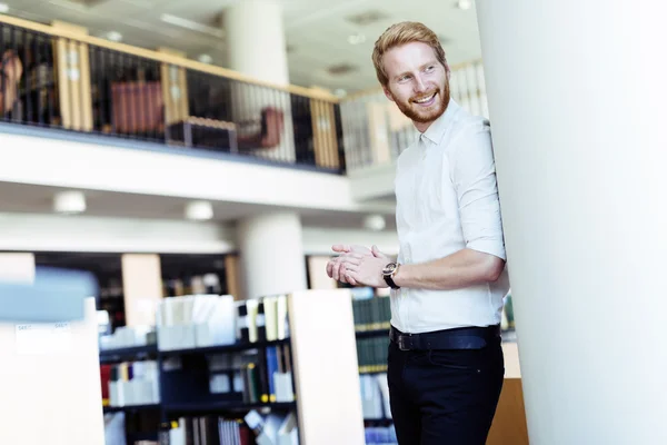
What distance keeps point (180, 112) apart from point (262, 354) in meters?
7.52

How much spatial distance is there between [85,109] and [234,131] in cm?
197

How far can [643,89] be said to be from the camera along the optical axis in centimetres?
126

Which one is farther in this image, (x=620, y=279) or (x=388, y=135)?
(x=388, y=135)

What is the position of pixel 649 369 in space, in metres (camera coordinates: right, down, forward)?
(0.50, 0.23, 1.26)

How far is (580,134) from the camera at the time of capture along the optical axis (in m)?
1.32

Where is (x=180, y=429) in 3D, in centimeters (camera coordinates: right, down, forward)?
(-107, 145, 552)

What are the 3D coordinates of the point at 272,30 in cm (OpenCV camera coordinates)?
(-84, -266, 1100)

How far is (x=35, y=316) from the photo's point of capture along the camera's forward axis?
99 centimetres

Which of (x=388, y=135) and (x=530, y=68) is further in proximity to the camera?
(x=388, y=135)

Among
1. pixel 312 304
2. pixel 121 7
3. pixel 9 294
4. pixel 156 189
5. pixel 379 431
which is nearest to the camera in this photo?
pixel 9 294

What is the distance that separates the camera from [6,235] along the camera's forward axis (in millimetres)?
8633

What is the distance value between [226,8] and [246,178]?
9.64ft

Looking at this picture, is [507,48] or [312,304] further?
[312,304]

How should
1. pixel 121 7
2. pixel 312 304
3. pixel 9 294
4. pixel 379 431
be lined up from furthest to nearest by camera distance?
pixel 121 7 → pixel 379 431 → pixel 312 304 → pixel 9 294

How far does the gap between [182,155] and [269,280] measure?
2266 mm

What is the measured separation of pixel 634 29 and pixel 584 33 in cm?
8

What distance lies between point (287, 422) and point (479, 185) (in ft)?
12.3

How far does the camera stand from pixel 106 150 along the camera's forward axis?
26.3 ft

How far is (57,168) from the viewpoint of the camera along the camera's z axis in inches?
297

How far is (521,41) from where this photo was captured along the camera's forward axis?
1407 mm

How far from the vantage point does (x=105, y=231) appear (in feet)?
31.5

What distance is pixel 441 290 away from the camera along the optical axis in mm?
1547
